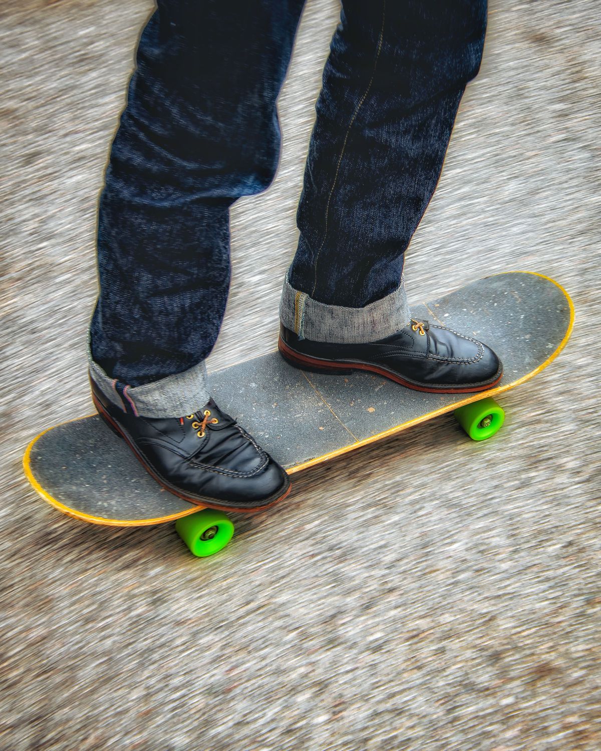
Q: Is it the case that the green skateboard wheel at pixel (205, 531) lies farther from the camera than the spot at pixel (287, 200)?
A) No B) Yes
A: A
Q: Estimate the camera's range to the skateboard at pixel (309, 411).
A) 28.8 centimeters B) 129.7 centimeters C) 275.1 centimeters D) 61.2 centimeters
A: B
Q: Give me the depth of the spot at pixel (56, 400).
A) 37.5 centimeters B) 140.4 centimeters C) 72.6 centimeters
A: B
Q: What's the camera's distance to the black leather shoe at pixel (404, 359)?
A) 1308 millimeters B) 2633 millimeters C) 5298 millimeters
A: A
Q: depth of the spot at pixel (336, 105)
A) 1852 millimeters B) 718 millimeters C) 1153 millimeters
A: C
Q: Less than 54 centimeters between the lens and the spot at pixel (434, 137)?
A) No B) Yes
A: A
